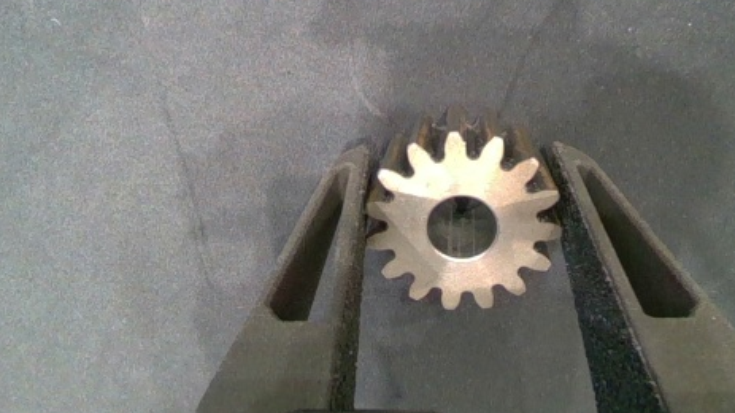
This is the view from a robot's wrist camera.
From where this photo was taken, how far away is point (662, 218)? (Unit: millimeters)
124mm

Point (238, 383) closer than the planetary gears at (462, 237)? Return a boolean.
True

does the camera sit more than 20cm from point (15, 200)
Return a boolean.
False

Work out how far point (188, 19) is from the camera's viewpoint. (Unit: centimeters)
12.4cm

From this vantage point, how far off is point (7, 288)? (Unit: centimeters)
17.0cm

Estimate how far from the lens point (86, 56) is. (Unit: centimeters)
13.2cm

